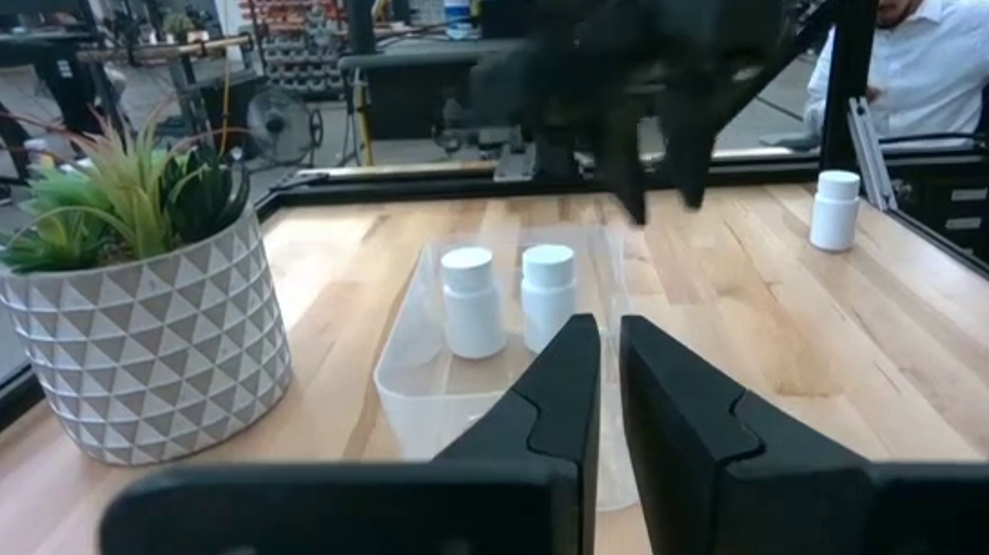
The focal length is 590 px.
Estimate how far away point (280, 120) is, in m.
3.82
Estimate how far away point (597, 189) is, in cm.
75.2
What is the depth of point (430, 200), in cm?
74.7
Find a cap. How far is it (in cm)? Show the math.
Position in the image: (547, 260)
Opposite edges: (523, 266), (574, 266)
Size in the image = 574 - 523 = 51 px
Real size ≈ 3.6 cm
Depth = focal length * real size / size in the image = 590 * 3.6 / 51 = 41.6 cm
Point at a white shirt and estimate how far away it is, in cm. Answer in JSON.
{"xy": [959, 40], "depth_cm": 112.6}
